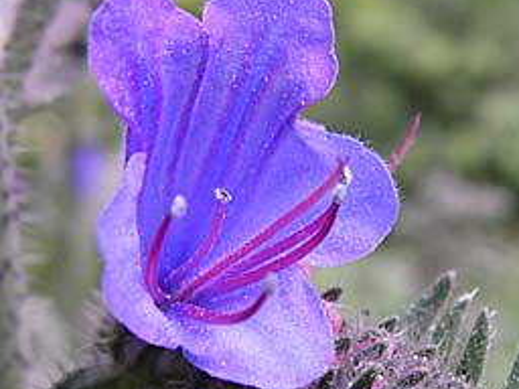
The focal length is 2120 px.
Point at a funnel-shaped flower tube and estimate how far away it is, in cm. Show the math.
Pixel: (232, 175)
Endpoints: (211, 1), (256, 385)
Span in pixels = √((256 - 211)² + (385 - 1)²) = 387 px
Real span ≈ 2.0 cm
Distance from the camera = focal length × real span / span in pixels = 2120 × 2.0 / 387 = 11.0 cm
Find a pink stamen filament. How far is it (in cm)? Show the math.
Pixel: (260, 236)
Endpoints: (177, 300), (345, 171)
Span in pixels = √((345 - 177)² + (300 - 171)²) = 212 px
Real span ≈ 1.1 cm
Distance from the camera = focal length × real span / span in pixels = 2120 × 1.1 / 212 = 11.0 cm
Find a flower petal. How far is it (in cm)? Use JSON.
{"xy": [254, 84], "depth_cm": 11.3}
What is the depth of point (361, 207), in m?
0.112
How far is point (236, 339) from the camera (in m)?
0.107
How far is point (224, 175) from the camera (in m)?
0.114
